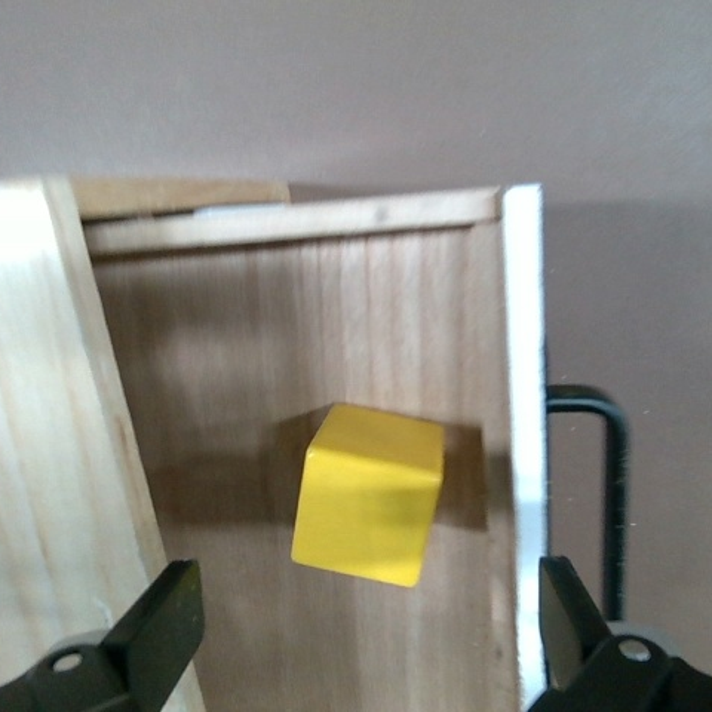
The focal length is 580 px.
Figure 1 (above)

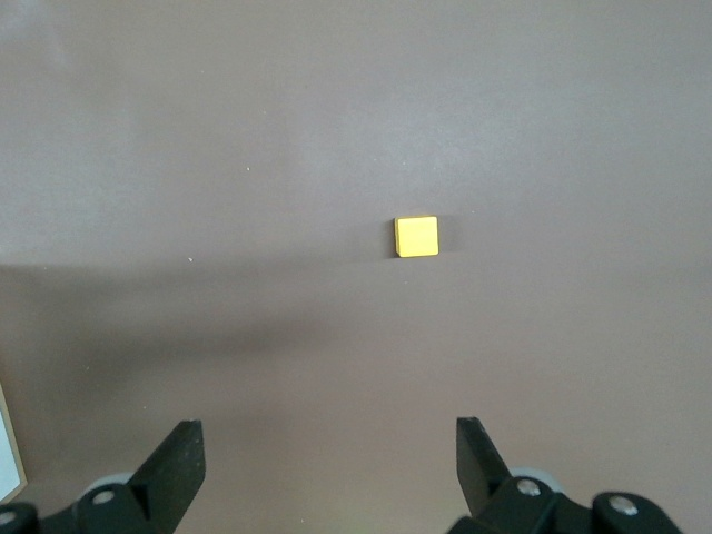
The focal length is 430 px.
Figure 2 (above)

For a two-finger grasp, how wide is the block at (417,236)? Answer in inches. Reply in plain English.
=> Around 2.3 in, I'd say.
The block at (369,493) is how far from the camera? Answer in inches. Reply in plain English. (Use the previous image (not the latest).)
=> Estimated at 7.9 in.
